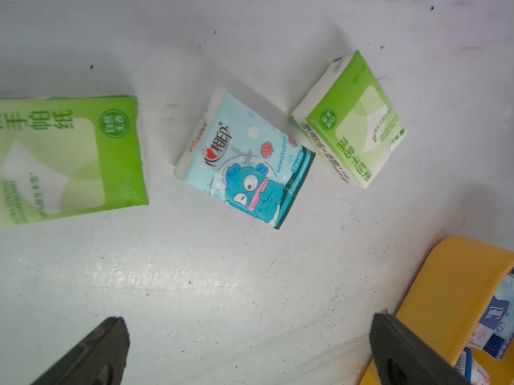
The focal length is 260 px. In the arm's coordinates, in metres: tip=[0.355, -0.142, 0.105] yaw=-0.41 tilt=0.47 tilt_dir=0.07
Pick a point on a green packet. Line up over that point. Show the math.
Green packet: at (40, 159)
Spot straight below the gripper: (184, 227)
Offset right in the image: about -0.064 m
Offset up in the image: about 0.053 m
Image right, in the arm's axes = (cos(yaw), sin(yaw)) = (cos(-0.41), sin(-0.41)) = (0.917, -0.399)
Image up, in the arm's axes = (-sin(yaw), cos(yaw)) = (0.399, 0.917)
Move = offset right * image right + offset up * image up = -0.064 * (0.917, -0.399) + 0.053 * (0.399, 0.917) = (-0.038, 0.074) m
New position = tip + move = (0.355, -0.142) + (-0.038, 0.074) = (0.317, -0.068) m
Distance to move = sqrt((-0.038)^2 + 0.074^2) = 0.083 m
Lined up already (within 0.02 m)? 0.083 >= 0.02, so no
